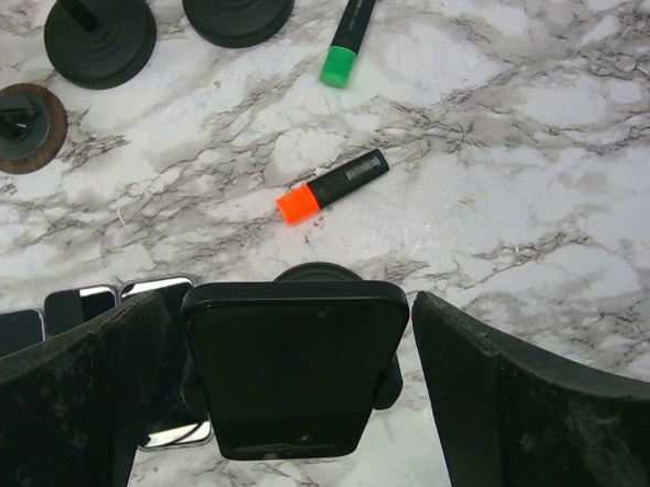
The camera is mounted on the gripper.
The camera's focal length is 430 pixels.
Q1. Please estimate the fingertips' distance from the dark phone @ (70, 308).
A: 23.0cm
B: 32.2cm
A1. B: 32.2cm

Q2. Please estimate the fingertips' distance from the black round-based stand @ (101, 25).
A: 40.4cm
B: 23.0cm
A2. A: 40.4cm

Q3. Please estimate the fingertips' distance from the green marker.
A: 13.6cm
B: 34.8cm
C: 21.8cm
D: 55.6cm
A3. B: 34.8cm

